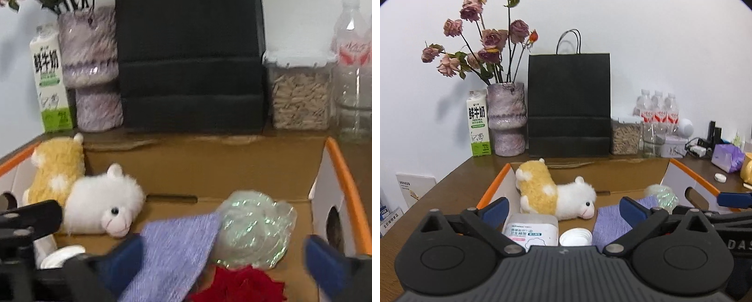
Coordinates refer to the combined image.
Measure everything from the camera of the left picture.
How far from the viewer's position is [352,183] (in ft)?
0.672

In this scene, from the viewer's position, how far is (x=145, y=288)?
0.726ft

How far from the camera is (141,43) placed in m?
0.550

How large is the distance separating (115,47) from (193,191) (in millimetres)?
374

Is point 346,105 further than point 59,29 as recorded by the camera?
No

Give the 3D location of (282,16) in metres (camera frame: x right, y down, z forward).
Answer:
(0.173, -0.250, 0.558)

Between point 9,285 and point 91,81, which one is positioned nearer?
point 9,285

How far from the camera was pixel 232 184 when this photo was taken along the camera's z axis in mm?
335

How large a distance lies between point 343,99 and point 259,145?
24.6 cm

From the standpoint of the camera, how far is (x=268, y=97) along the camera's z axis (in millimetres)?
529

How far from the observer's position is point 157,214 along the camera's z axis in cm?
33.4

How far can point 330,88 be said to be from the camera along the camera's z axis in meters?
0.483

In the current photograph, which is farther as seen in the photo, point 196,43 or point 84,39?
point 84,39

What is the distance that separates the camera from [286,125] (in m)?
0.527

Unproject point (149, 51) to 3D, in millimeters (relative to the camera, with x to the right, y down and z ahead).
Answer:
(-65, -171, 551)

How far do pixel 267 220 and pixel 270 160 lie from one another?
0.326ft

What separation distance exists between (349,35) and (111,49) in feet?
1.413
